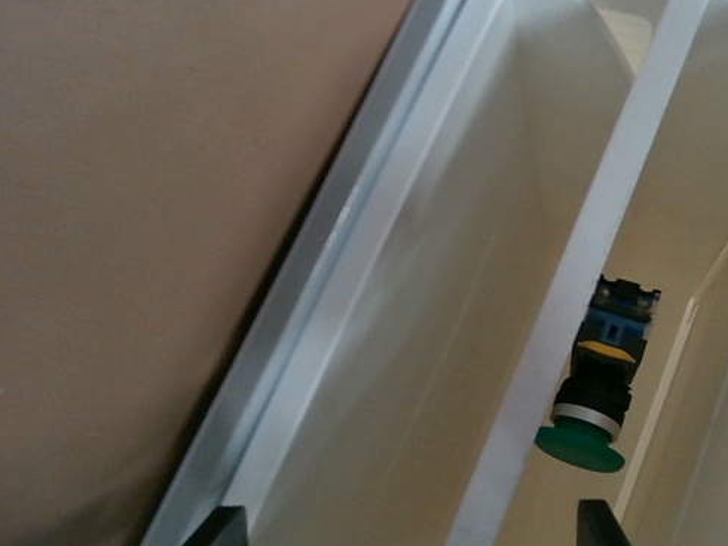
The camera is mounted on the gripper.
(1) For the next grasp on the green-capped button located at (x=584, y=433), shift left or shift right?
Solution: right
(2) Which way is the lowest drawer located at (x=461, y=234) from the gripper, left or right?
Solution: right
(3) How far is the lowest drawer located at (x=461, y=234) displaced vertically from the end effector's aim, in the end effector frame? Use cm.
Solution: 8.3cm up
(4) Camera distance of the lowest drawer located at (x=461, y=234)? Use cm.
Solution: ~24.8cm
